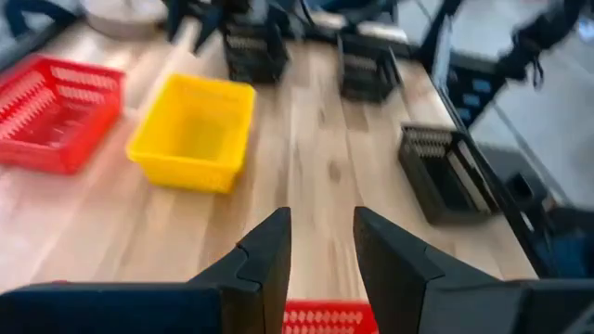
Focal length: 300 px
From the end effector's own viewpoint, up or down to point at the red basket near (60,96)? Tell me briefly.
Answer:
Up, in its own frame.
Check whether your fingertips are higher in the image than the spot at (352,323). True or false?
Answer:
True.
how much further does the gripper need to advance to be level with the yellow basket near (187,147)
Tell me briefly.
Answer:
Looks like 28.5 cm.
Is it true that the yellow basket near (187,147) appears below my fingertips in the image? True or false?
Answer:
False.
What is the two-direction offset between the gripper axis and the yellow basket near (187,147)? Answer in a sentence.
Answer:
It's 15.9 cm to the left and 5.2 cm down in the gripper's frame.
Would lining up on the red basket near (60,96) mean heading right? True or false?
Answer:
False
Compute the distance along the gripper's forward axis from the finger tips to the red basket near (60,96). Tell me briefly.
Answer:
Approx. 30.5 cm.
